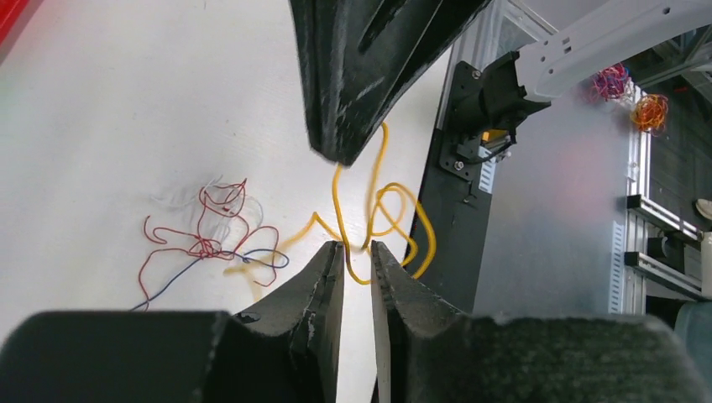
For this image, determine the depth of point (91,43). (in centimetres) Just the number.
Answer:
36.3
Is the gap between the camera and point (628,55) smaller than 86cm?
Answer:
Yes
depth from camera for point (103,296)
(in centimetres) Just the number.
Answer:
33.8
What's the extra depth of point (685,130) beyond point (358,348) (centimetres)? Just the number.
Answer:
193.1
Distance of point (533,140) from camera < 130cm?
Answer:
Yes
